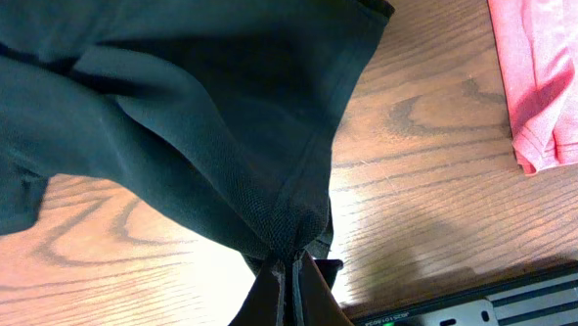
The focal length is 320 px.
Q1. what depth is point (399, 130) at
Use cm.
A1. 32.6 centimetres

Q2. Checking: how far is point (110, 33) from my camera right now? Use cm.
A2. 32.1 centimetres

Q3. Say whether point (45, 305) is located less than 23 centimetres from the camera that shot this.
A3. no

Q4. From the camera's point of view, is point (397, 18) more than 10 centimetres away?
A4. yes

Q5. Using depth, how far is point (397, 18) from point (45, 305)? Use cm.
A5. 50.8 centimetres

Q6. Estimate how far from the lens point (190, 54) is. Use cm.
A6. 32.1 centimetres

